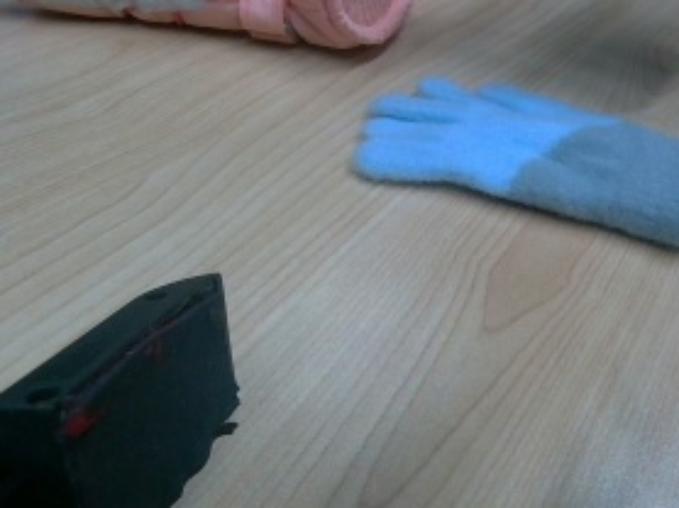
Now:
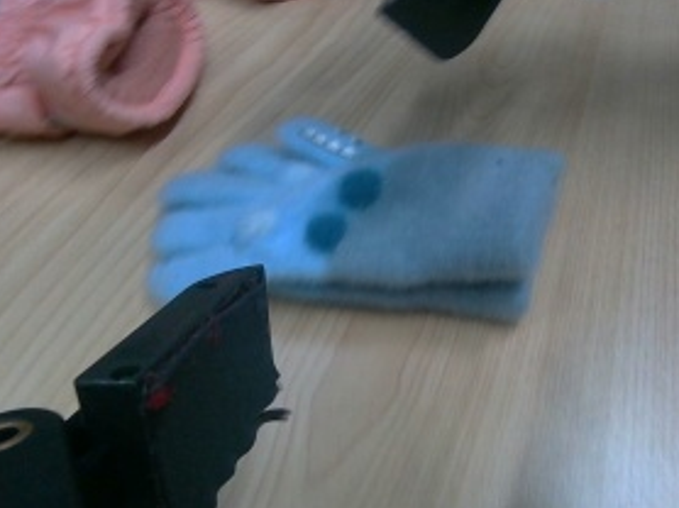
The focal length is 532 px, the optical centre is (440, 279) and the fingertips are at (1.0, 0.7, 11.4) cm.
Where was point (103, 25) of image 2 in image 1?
out of view
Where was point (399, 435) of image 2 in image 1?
[568, 314]
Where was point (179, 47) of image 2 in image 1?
out of view
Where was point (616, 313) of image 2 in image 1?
out of view
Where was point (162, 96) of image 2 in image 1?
[379, 23]
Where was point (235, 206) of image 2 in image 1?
[433, 118]
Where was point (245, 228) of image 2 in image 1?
[440, 139]
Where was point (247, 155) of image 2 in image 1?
[443, 87]
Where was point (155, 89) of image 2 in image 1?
[374, 16]
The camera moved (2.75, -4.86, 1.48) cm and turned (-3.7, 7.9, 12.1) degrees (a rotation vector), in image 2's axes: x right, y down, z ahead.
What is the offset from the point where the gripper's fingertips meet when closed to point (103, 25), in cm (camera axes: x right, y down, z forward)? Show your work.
Match in image 1: out of view, so can't triangulate
Estimated depth ≈ 19.7 cm
Right of the camera ≈ -12.6 cm
Down from the camera ≈ -9.5 cm
Offset = (right, down, depth) − fingertips = (-12.6, -9.5, 19.7) − (1.0, 0.7, 11.4) = (-13.6, -10.2, 8.3) cm
Between the fingers? no
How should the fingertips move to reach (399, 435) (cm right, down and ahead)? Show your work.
Match in image 1: (568, 314)
Lens distortion: small
With the camera's turn undone = (568, 314) rotated by (3.7, -7.9, -12.1) degrees = (494, 260)
Disparity in y = 260 − 435 = -175 px
Pixels from centre = 260 − 279 = -19 px
Depth = (focal length × move down − pixels from centre × move ahead) ÷ disparity = (532 × (-4.86) − (-19) × 1.48) ÷ (-175) = (-2585.52 − (-28.12)) ÷ (-175) = -2557.4 ÷ (-175) = 14.6 cm
Right of the camera = (x − centre x) × depth ÷ focal length = (399 − 440) × 14.6 ÷ 532 = -1.1 cm
Down from the camera = (y − centre y) × depth ÷ focal length = (435 − 279) × 14.6 ÷ 532 = 4.3 cm
Offset = (right, down, depth) − fingertips = (-1.1, 4.3, 14.6) − (1.0, 0.7, 11.4) = (-2.1, 3.6, 3.2) cm
Between the fingers? no
